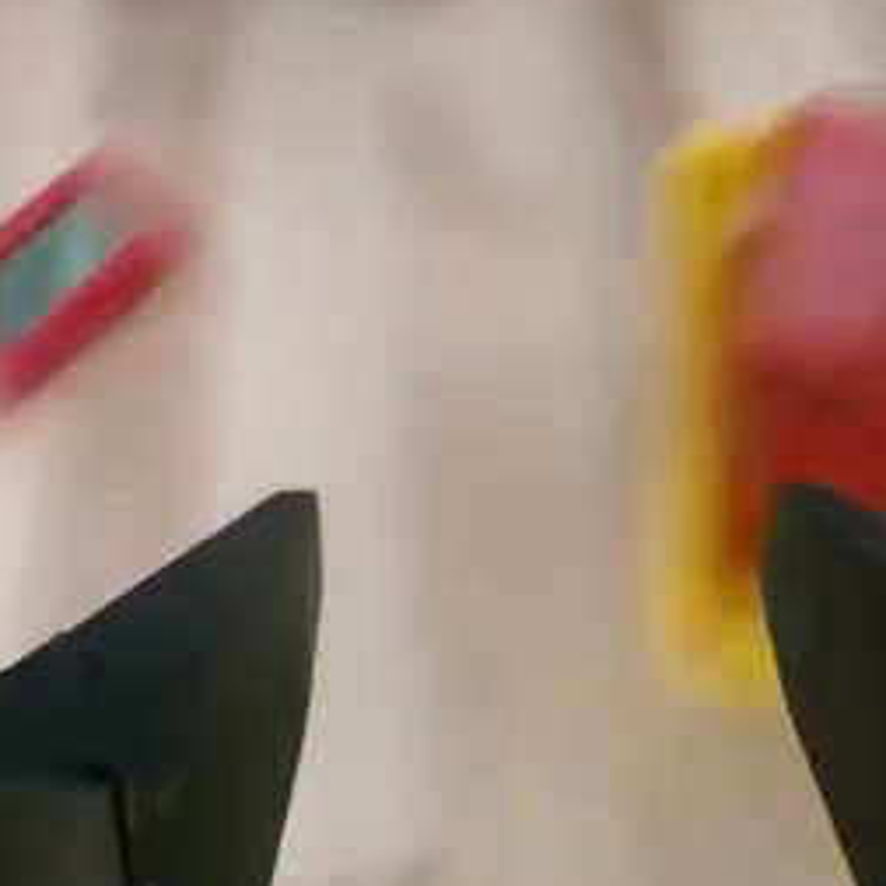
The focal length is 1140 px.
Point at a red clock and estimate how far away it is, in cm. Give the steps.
Location: (47, 278)
Endpoints: (1, 224), (93, 334)
Size in pixels = √((93 − 1)² + (334 − 224)²) = 143 px
Physical size ≈ 3.8 cm
Depth = focal length × physical size ÷ size in pixels = 1140 × 3.8 ÷ 143 = 30.3 cm
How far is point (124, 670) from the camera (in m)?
0.068
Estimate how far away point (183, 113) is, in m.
0.324
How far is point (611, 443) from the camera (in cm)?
26.5
